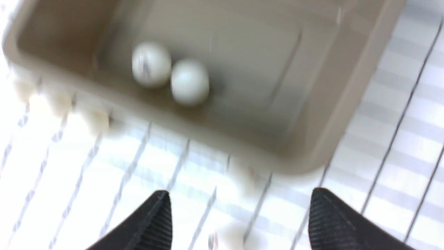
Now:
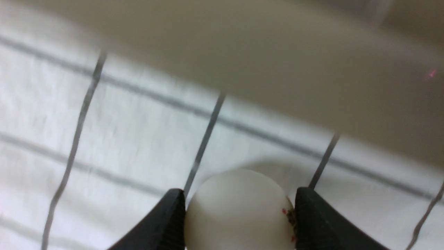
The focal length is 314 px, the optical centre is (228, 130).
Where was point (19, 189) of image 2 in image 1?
[154, 179]
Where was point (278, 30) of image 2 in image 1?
[254, 122]
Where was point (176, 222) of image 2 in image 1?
on the gripper
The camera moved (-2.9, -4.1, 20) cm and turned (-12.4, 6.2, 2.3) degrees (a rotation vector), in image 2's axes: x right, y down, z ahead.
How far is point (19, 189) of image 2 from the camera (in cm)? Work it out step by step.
Match in image 1: (154, 179)
Lens distortion: small
Without the rotation = (154, 179) rotated by (12.4, -6.2, -2.3) degrees = (119, 115)
Disparity in x = 119 - 19 = 100 px
Pixels from centre = 119 - 228 = -109 px
Depth = (focal length * move right - pixels from centre * move ahead) / disparity = (314 * (-2.9) - (-109) * 20) / 100 = (-910.6 - (-2180)) / 100 = 1269.4 / 100 = 12.7 cm
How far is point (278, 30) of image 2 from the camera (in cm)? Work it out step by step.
Match in image 1: (254, 122)
Lens distortion: small
Without the rotation = (254, 122) rotated by (12.4, -6.2, -2.3) degrees = (218, 52)
Disparity in x = 218 - 278 = -60 px
Pixels from centre = 218 - 228 = -10 px
Depth = (focal length * move right - pixels from centre * move ahead) / disparity = (314 * (-2.9) - (-10) * 20) / (-60) = (-910.6 - (-200)) / (-60) = -710.6 / (-60) = 11.8 cm
